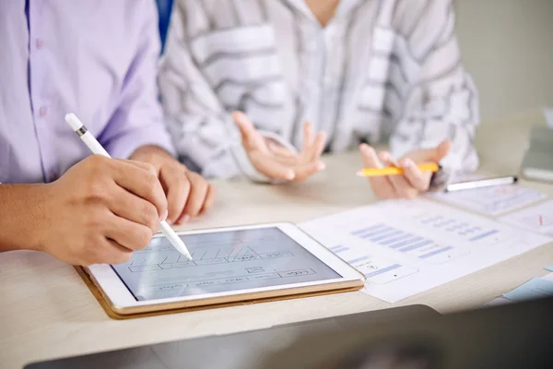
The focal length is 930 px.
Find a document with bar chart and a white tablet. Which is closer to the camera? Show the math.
Document with bar chart: pixel (417, 244), depth ≈ 87.7 cm
White tablet: pixel (223, 270), depth ≈ 79.2 cm
Comparison: 79.2 < 87.7
Closer to the camera: white tablet
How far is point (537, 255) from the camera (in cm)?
85.6
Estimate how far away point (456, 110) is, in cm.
121.7
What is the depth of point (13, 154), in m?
0.992
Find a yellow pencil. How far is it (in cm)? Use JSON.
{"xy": [394, 170], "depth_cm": 101.8}
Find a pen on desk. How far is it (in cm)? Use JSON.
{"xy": [102, 151], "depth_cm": 81.4}
